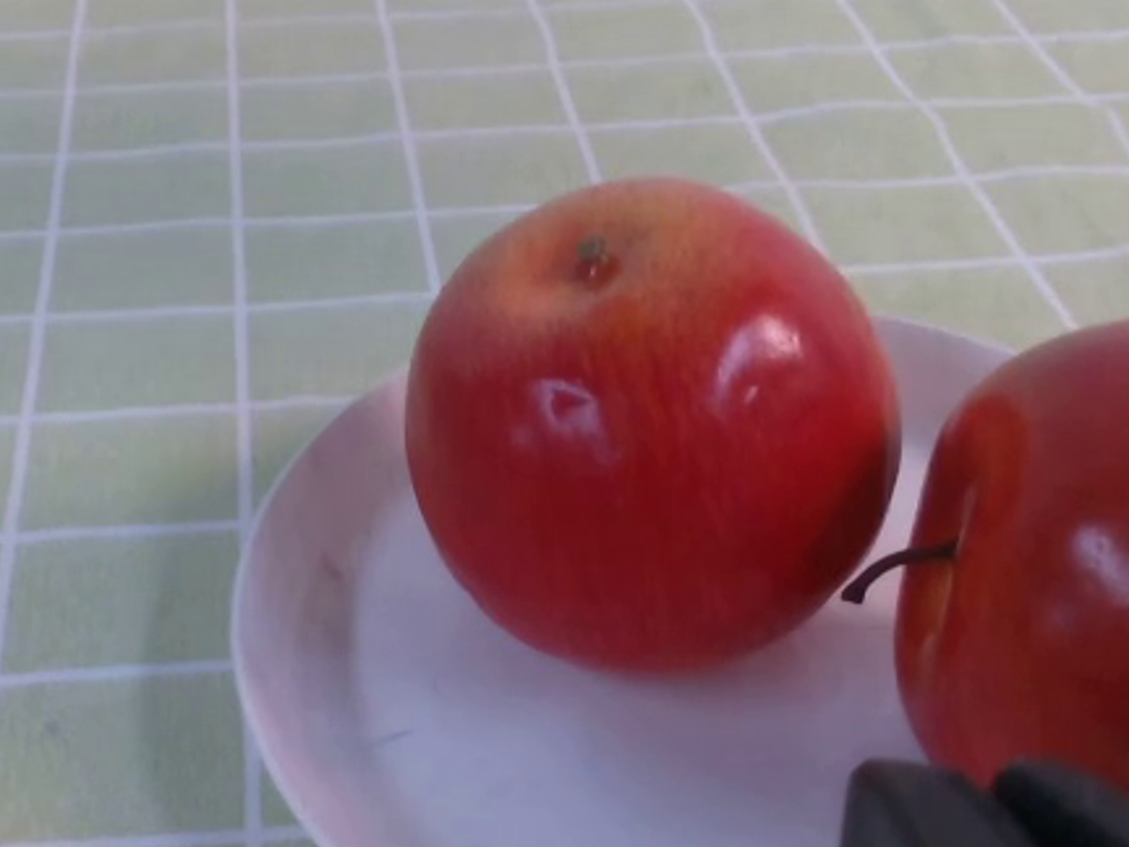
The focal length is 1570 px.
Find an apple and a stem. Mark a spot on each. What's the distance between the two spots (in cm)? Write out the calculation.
Apple: at (657, 432), depth ≈ 22.7 cm
Stem: at (882, 565), depth ≈ 25.0 cm
Difference in the image plane ≈ 4.4 cm
Depth difference = 25.0 − 22.7 = 2.3 cm
Total distance = √(difference in the image plane² + depth difference²) = √(4.4² + 2.3²) = 5.0 cm
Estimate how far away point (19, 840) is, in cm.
26.3
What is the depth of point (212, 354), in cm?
36.6
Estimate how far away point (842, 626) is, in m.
0.29
